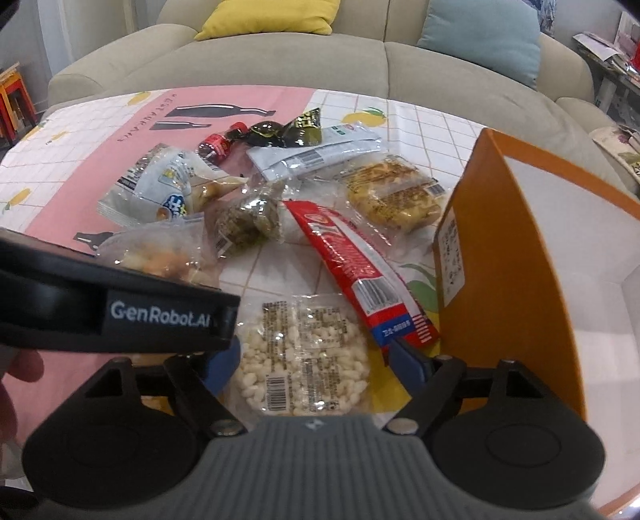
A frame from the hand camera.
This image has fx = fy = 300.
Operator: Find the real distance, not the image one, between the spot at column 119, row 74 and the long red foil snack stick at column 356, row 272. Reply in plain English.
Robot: Estimated: 92 centimetres.
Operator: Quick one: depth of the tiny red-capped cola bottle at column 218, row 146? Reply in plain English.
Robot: Maybe 28 centimetres.
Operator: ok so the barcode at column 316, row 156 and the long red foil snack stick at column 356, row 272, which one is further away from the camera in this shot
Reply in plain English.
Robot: The barcode is more distant.
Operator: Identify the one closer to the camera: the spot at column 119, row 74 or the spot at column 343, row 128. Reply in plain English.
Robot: The spot at column 343, row 128 sits closer.
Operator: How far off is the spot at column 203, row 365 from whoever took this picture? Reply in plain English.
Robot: About 10 centimetres.
